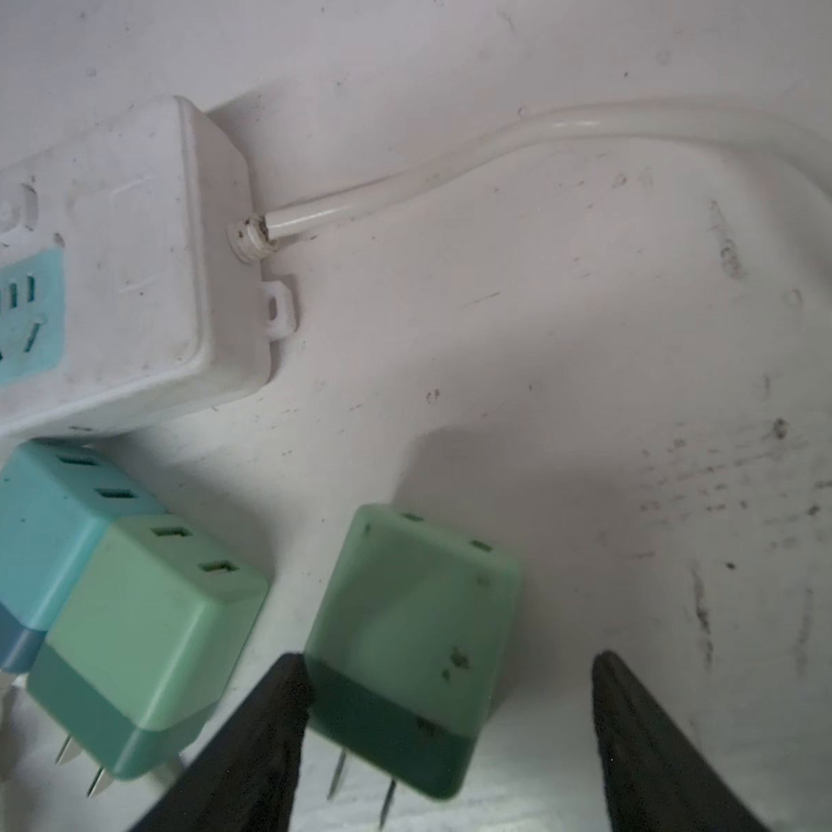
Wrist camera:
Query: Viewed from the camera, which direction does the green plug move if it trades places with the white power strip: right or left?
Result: left
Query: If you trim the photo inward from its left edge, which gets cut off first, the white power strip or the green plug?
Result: the white power strip
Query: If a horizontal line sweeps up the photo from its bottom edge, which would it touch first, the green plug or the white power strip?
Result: the green plug
